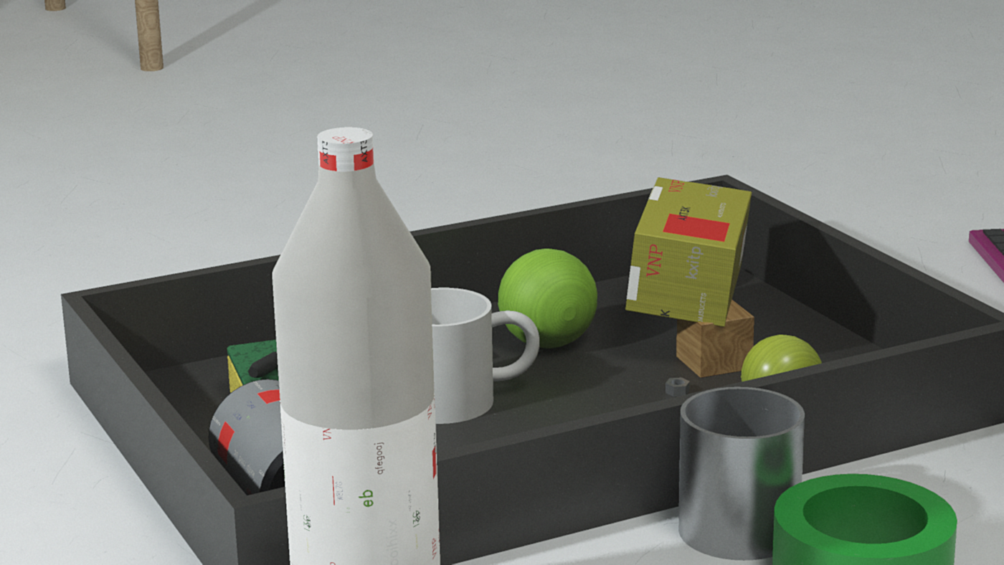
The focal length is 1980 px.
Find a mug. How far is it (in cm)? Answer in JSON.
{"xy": [736, 469], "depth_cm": 124.2}
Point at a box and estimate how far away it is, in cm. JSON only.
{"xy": [688, 251], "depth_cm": 149.3}
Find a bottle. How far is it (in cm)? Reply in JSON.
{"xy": [356, 372], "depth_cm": 108.2}
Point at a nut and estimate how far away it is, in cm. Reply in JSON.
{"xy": [677, 386], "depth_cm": 149.1}
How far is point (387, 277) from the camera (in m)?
1.074
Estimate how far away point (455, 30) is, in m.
2.586
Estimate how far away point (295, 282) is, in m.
1.078
